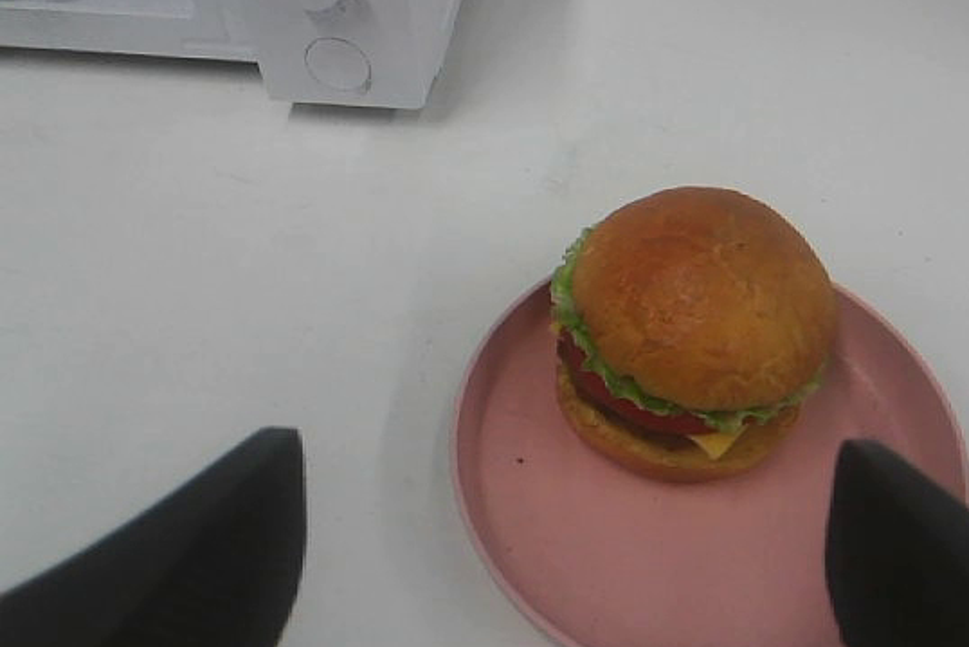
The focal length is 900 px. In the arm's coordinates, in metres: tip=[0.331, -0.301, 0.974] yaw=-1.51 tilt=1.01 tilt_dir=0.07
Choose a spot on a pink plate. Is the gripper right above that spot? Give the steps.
Pink plate: at (595, 557)
Going straight down, the gripper lands: below the image
Error right in the image ≈ 0.007 m
Error up in the image ≈ 0.072 m
Image right, in the arm's axes = (cos(yaw), sin(yaw)) = (cos(-1.51), sin(-1.51)) = (0.061, -0.998)
Image up, in the arm's axes = (-sin(yaw), cos(yaw)) = (0.998, 0.061)
Move = error right × image right + error up × image up = 0.007 × (0.061, -0.998) + 0.072 × (0.998, 0.061) = (0.072, -0.003) m
Target = tip + move = (0.331, -0.301) + (0.072, -0.003) = (0.403, -0.304) m
Length of the move = √(0.072² + (-0.003)²) = 0.072 m
Lined up (within 0.02 m)? 0.072 ≥ 0.02, so no
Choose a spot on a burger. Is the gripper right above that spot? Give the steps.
Burger: at (692, 327)
Going straight down, the gripper lands: below the image
Error right in the image ≈ 0.044 m
Error up in the image ≈ 0.132 m
Image right, in the arm's axes = (cos(yaw), sin(yaw)) = (cos(-1.51), sin(-1.51)) = (0.061, -0.998)
Image up, in the arm's axes = (-sin(yaw), cos(yaw)) = (0.998, 0.061)
Move = error right × image right + error up × image up = 0.044 × (0.061, -0.998) + 0.132 × (0.998, 0.061) = (0.134, -0.036) m
Target = tip + move = (0.331, -0.301) + (0.134, -0.036) = (0.465, -0.337) m
Length of the move = √(0.134² + (-0.036)²) = 0.139 m
Lined up (within 0.02 m)? 0.139 ≥ 0.02, so no
